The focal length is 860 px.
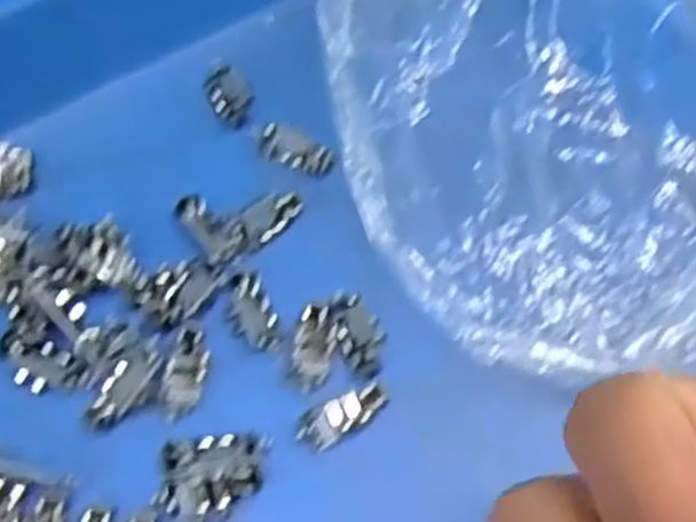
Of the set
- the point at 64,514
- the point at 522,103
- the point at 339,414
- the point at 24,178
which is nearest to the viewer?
the point at 64,514

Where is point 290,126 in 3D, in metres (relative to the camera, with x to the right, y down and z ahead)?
(-0.018, -0.042, 0.271)

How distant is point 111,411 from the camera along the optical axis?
8.49 inches

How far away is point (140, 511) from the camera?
20.4cm

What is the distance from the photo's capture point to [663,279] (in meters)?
0.27

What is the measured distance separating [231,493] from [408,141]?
0.411 ft

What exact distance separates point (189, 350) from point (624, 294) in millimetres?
131

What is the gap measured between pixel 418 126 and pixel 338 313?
77 millimetres

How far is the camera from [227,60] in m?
0.29

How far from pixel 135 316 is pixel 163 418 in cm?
3.0

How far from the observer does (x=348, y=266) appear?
247mm

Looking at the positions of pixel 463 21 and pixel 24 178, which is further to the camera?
pixel 463 21

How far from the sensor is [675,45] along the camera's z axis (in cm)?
28.1

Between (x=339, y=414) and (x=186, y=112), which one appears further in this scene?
(x=186, y=112)

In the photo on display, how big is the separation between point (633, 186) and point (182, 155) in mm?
147

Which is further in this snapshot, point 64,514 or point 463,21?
point 463,21

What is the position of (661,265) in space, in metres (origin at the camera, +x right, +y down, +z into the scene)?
(0.098, 0.001, 0.268)

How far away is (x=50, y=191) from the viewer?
0.25 m

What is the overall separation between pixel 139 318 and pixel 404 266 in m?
0.07

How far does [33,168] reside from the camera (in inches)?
10.01

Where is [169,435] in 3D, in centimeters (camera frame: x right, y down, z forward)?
(-4.5, 4.4, 21.7)

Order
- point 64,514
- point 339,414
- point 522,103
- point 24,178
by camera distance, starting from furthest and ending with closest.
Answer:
1. point 522,103
2. point 24,178
3. point 339,414
4. point 64,514

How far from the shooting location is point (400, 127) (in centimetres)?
27.6
